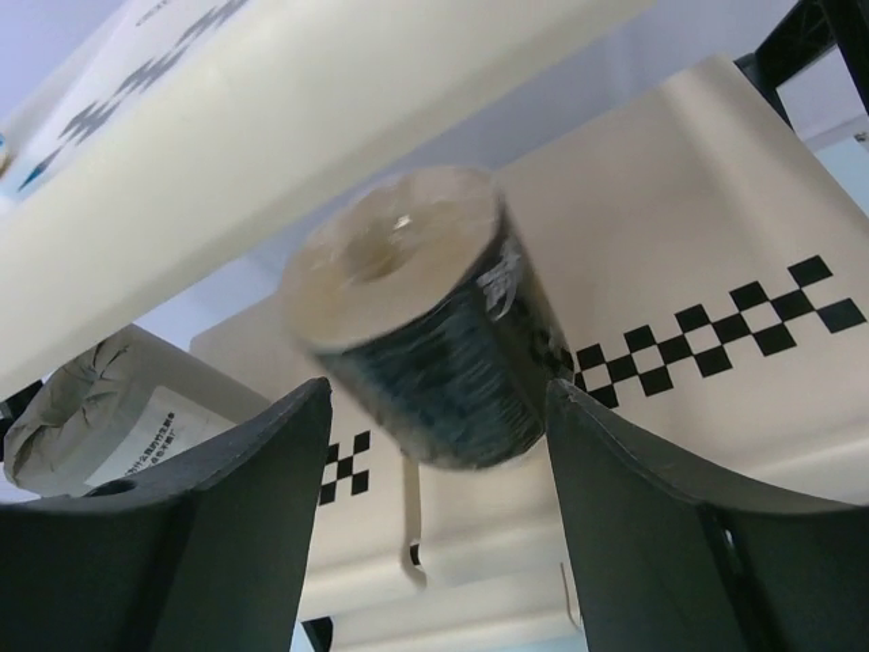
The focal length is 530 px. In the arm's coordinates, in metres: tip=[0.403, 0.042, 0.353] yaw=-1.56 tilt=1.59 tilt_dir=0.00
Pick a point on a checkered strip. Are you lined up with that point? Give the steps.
Checkered strip: pixel (839, 315)
Where the gripper would land if it went straight down: (581, 513)
Gap right in the picture ≈ 0.118 m
Gap up in the picture ≈ 0.055 m
Picture right, in the arm's axes = (cos(yaw), sin(yaw)) = (cos(-1.56), sin(-1.56)) = (0.011, -1.000)
Picture up, in the arm's axes = (-sin(yaw), cos(yaw)) = (1.000, 0.011)
Move = gap right × picture right + gap up × picture up = 0.118 × (0.011, -1.000) + 0.055 × (1.000, 0.011) = (0.056, -0.117) m
Target = tip + move = (0.403, 0.042) + (0.056, -0.117) = (0.459, -0.075) m
Length of the move = √(0.056² + (-0.117)²) = 0.130 m
Lined up (within 0.02 m)? 0.130 ≥ 0.02, so no
